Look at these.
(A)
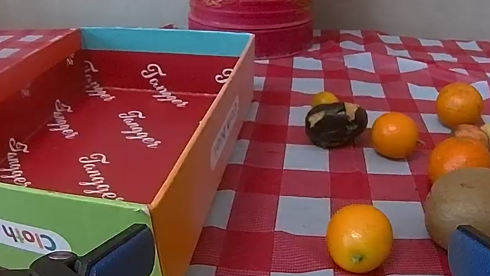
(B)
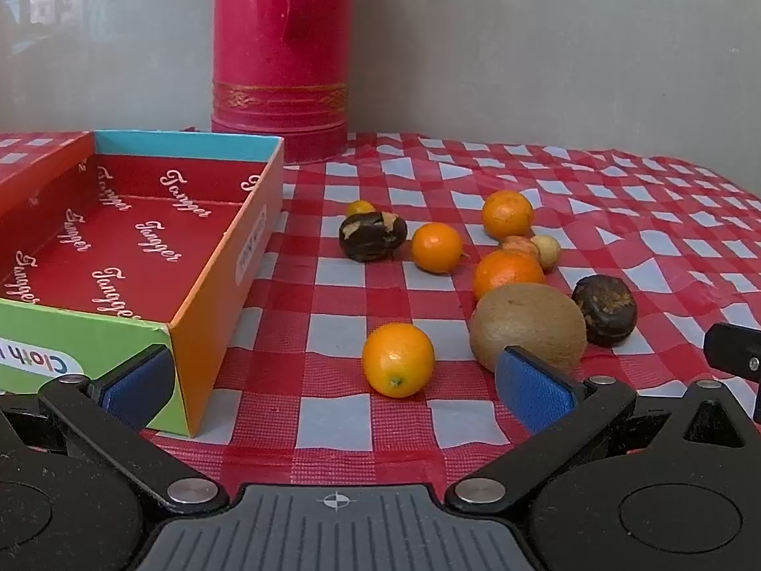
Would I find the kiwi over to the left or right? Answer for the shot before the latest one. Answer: Right.
